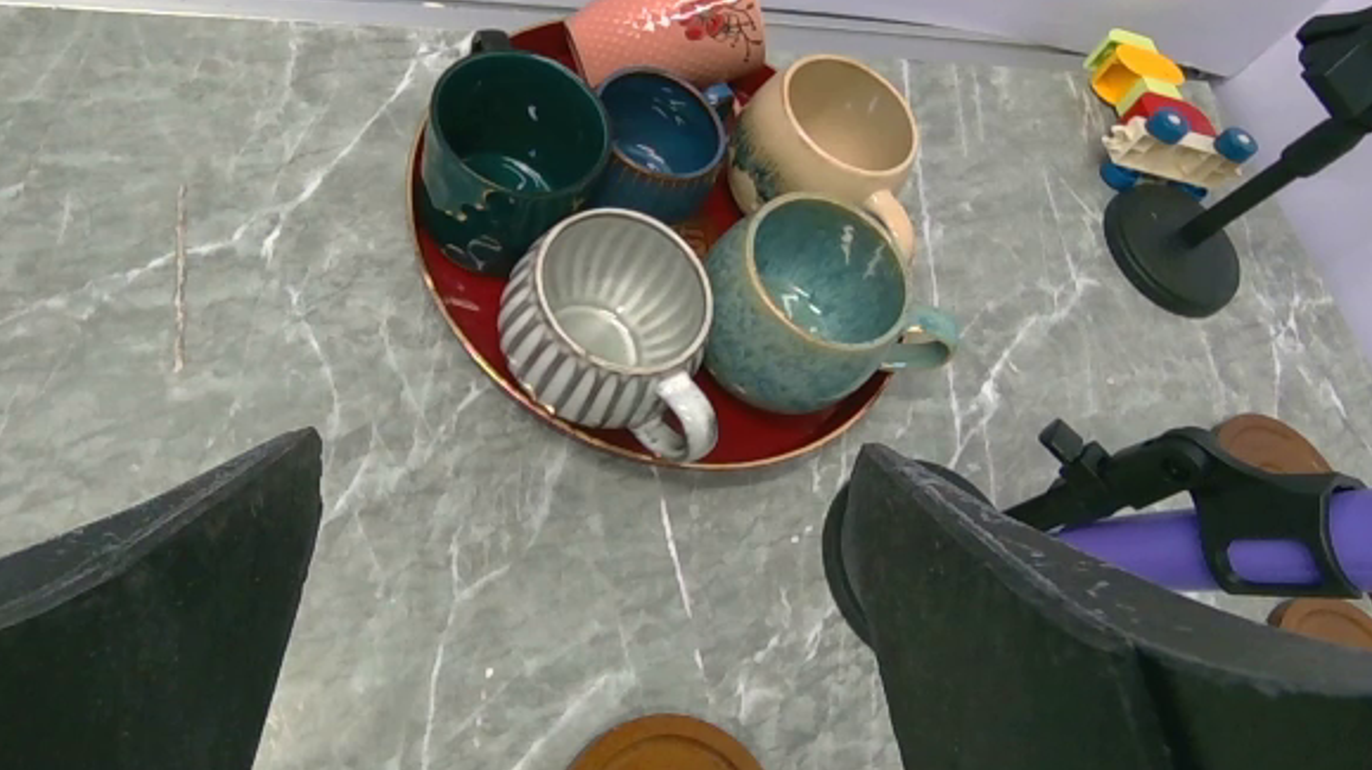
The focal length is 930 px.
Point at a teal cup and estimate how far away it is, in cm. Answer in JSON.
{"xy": [809, 278], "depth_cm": 51.0}
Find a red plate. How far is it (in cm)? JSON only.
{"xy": [752, 437], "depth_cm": 49.3}
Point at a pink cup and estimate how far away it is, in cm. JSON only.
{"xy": [688, 17], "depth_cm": 51.9}
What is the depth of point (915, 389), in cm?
55.8
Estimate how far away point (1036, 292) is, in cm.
62.6
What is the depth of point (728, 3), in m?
0.517
